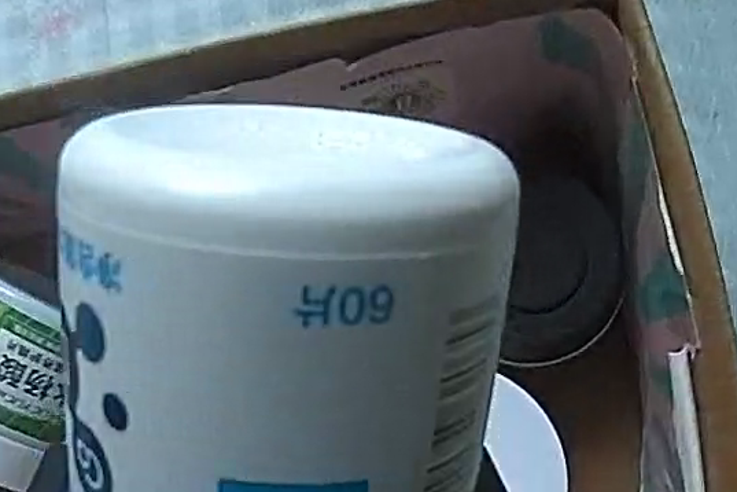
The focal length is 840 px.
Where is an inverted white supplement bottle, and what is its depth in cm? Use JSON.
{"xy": [280, 458], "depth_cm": 7.6}
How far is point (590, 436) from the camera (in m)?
0.231
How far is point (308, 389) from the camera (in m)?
0.074
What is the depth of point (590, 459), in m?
0.230
